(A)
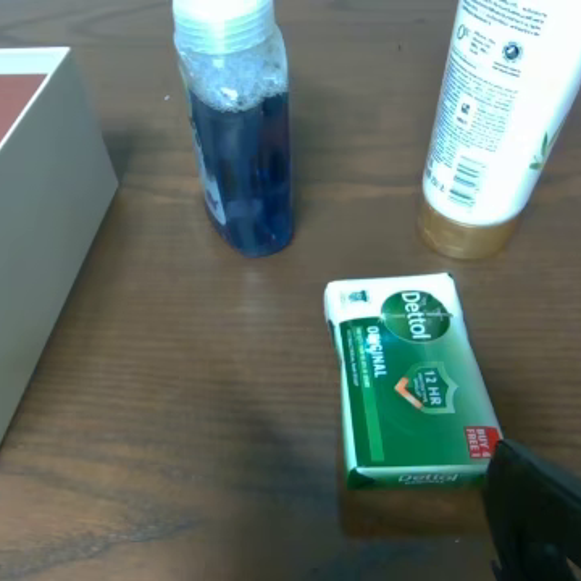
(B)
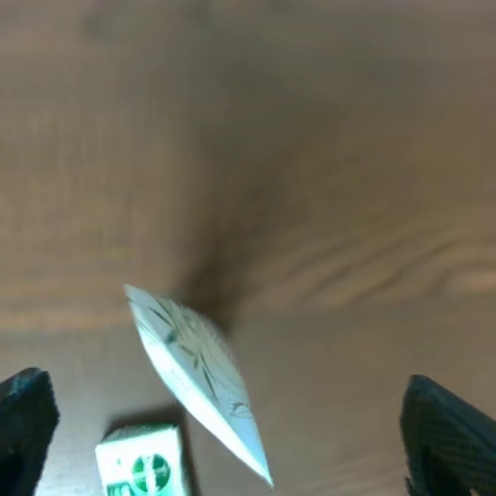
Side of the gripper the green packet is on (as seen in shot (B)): left
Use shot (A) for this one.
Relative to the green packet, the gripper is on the left.
